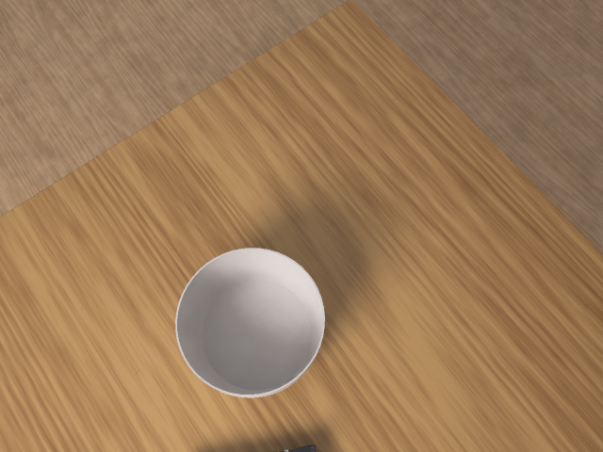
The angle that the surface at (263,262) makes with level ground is 84°.
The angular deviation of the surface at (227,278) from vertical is 13°.
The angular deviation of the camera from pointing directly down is 20°.
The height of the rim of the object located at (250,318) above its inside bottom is 3.3 in.
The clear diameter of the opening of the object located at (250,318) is 6.0 in.
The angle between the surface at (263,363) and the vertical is 90°.
